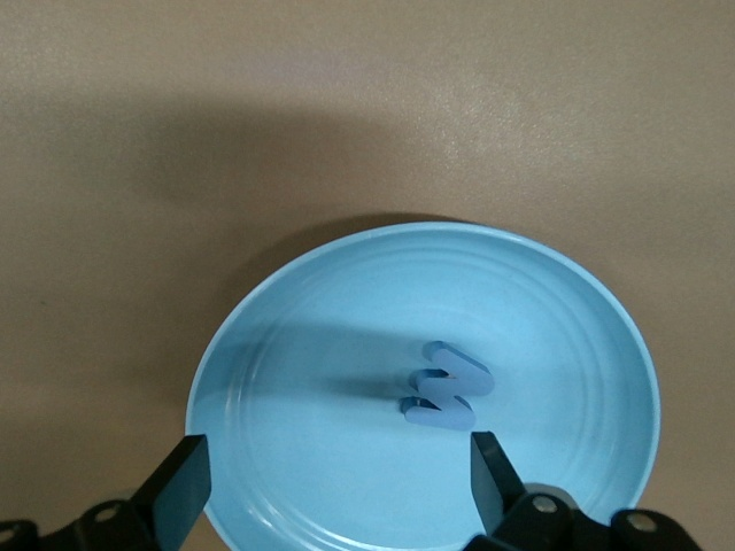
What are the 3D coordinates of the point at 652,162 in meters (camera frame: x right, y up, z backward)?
(0.112, 0.046, -0.175)

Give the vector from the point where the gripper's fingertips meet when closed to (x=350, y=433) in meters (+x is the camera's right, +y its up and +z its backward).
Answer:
(0.002, -0.012, -0.041)

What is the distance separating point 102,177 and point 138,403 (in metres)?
0.102

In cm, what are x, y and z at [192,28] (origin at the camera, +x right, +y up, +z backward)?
(-6.4, 9.0, -16.0)

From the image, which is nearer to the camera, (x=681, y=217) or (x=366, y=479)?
(x=681, y=217)

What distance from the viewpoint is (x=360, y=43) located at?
0.162 meters

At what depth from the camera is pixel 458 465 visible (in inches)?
8.28

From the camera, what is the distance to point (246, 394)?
193mm

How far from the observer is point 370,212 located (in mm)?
179

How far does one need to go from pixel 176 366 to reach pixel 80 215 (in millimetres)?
74

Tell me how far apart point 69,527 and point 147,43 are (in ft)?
0.510

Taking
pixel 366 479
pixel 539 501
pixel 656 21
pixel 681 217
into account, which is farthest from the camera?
pixel 366 479

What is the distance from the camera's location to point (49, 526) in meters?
0.222

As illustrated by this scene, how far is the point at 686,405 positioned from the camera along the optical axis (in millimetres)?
207

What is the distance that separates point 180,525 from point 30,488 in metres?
0.147

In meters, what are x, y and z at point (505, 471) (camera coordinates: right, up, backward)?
(0.037, -0.053, -0.120)

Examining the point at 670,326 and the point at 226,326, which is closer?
the point at 226,326

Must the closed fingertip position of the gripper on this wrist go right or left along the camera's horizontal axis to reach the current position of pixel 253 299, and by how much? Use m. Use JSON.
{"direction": "left", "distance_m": 0.031}

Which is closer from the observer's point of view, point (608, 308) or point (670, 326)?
point (608, 308)

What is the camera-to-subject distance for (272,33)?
16.0 centimetres

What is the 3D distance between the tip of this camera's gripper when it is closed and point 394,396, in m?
0.042

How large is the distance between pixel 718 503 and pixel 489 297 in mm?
170

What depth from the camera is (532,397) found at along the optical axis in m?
0.200

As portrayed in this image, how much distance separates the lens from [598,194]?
0.178m

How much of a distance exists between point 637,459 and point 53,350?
0.258 meters

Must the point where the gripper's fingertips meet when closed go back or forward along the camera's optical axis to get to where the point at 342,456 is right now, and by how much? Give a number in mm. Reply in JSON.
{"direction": "forward", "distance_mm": 44}

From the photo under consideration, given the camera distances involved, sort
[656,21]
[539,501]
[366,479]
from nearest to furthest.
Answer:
[539,501]
[656,21]
[366,479]
